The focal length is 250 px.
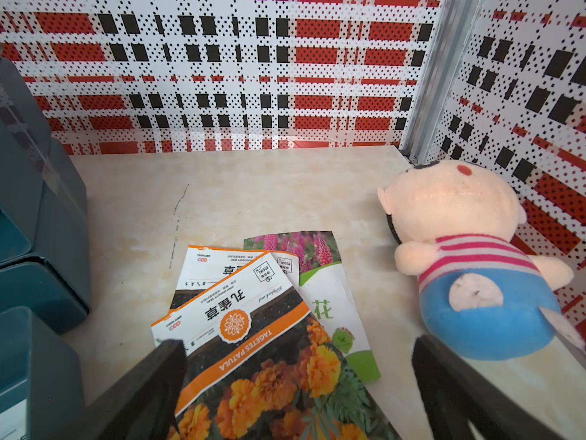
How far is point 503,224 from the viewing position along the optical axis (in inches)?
7.94

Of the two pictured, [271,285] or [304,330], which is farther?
[271,285]

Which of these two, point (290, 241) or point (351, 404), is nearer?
point (351, 404)

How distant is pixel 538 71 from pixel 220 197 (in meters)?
0.417

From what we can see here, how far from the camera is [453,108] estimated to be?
0.420 meters

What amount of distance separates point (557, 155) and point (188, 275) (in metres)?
0.418

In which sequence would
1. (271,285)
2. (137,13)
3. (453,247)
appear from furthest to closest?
(137,13) > (271,285) > (453,247)

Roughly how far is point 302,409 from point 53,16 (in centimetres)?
54.7

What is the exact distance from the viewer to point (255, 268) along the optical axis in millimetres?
242

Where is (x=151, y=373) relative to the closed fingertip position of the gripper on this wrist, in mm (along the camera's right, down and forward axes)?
(-45, -6, -19)

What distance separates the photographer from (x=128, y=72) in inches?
15.64

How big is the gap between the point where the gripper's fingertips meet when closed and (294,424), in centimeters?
9.7

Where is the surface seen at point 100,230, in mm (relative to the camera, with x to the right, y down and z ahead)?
(-227, 11, 292)

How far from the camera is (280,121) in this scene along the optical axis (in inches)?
18.35

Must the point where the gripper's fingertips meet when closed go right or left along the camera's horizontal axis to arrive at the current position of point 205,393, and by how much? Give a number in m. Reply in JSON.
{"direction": "left", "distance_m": 0.063}

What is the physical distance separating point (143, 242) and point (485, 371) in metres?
0.340

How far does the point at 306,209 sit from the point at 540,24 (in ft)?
1.105

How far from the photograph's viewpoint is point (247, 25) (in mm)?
375

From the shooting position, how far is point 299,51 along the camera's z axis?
0.403 metres

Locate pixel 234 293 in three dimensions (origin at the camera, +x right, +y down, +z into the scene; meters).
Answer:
(-0.053, 0.062, 0.226)

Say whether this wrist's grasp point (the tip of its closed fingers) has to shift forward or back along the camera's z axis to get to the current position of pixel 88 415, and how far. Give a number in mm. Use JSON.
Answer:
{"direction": "back", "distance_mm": 35}

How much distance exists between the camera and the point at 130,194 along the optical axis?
344 millimetres

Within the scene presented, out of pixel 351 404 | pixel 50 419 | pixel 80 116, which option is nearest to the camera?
pixel 50 419

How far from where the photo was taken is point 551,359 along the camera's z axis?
19.7cm

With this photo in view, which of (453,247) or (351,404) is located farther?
(453,247)

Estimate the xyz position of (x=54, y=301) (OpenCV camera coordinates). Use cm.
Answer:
(-17.8, 5.6, 18.6)

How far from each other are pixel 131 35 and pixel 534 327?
555 mm
